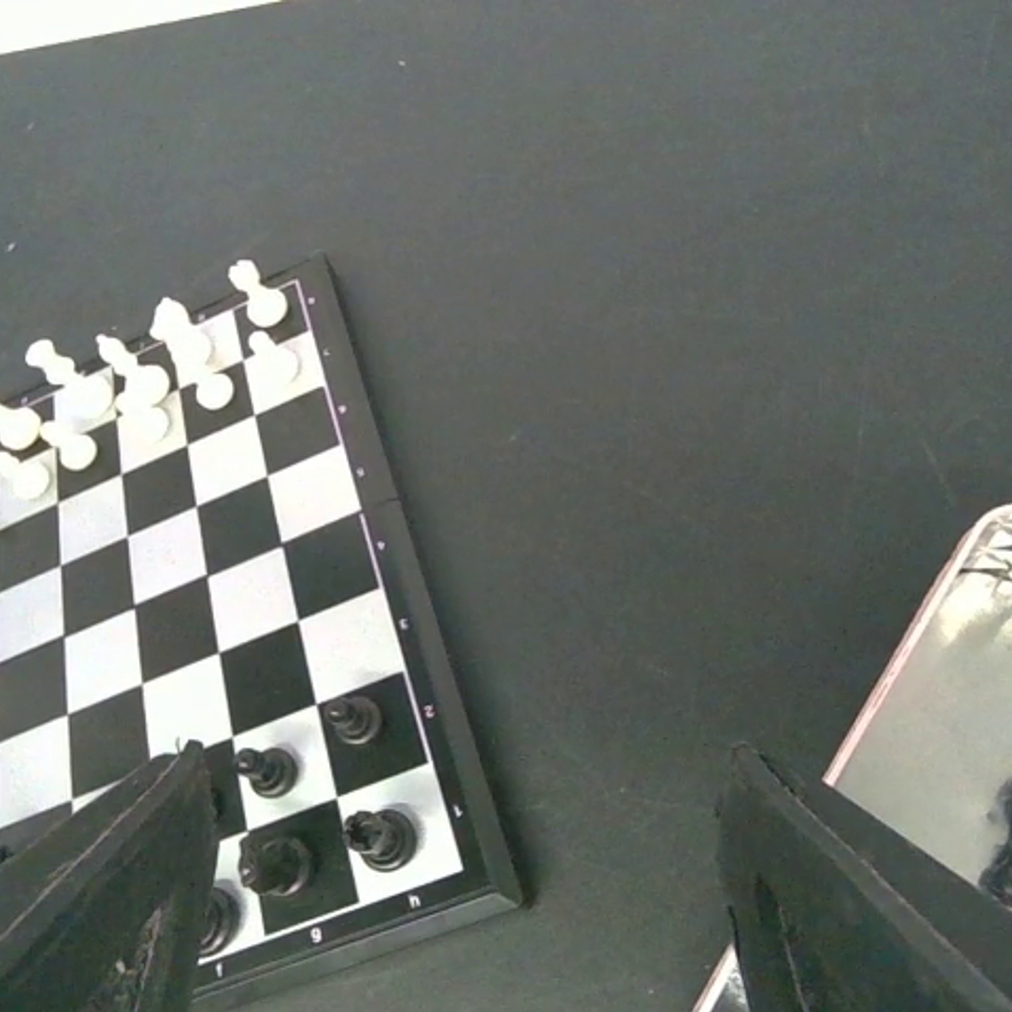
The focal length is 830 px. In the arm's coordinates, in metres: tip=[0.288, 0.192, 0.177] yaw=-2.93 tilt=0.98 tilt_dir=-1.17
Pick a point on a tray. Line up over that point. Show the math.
Tray: at (915, 740)
Going straight down, the gripper lands at: (619, 895)
Gap right in the picture ≈ 0.087 m
Gap up in the picture ≈ 0.039 m
Picture right, in the arm's axes = (cos(yaw), sin(yaw)) = (cos(-2.93), sin(-2.93)) = (-0.978, -0.210)
Picture up, in the arm's axes = (-sin(yaw), cos(yaw)) = (0.210, -0.978)
Move = gap right · picture right + gap up · picture up = 0.087 · (-0.978, -0.210) + 0.039 · (0.210, -0.978) = (-0.077, -0.056) m
Target = tip + move = (0.288, 0.192) + (-0.077, -0.056) = (0.211, 0.136) m
Length of the move = √((-0.077)² + (-0.056)²) = 0.095 m
Lined up to begin with (within 0.02 m)? 0.095 ≥ 0.02, so no
